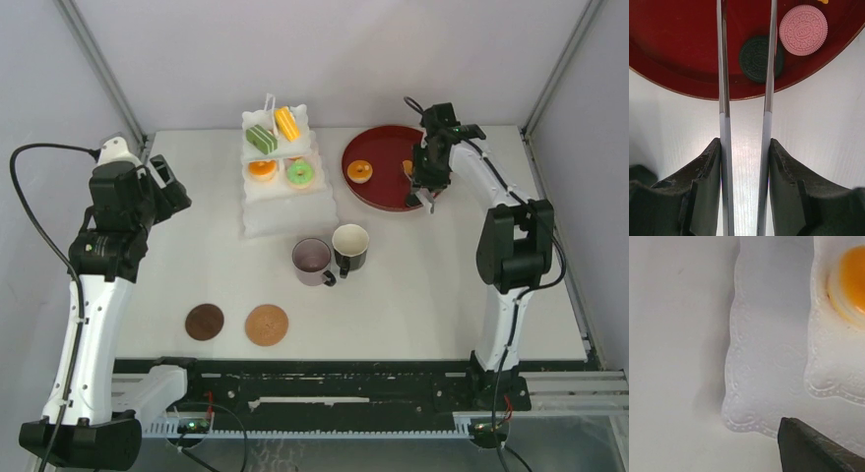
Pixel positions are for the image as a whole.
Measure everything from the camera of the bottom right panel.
What distance is the white three-tier stand at (770, 363) from the camera at, in cm? A rough figure will do.
50
Need the farther of the point at (808, 265) and the point at (690, 450) from the camera.
point at (808, 265)
Give me the depth of the point at (736, 417). Give it in cm. A rough figure will do.
46
How far is the white three-tier stand at (770, 363) away from the point at (648, 283), in cm? A rough figure will do.
16
Estimate depth: the point at (652, 364). Give it in cm. A rough figure will do.
45
Could you estimate how far the point at (644, 329) is from the camera, in cm? A rough figure will do.
46
Tell me the distance from the viewpoint to the point at (656, 352). Give it in cm. A rough figure will do.
46
Tell me the distance from the viewpoint to the point at (648, 283). Give it in cm. A rough figure will do.
47
